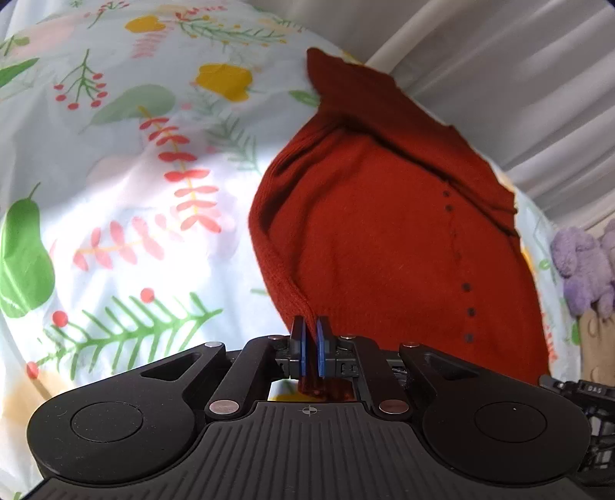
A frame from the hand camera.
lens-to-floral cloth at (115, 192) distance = 16.6 cm
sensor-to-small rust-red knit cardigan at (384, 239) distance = 24.1 cm
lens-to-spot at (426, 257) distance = 26.0 cm
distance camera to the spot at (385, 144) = 32.4 cm
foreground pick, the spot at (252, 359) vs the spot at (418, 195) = the spot at (252, 359)
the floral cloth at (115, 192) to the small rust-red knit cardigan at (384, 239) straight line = 21.8 cm
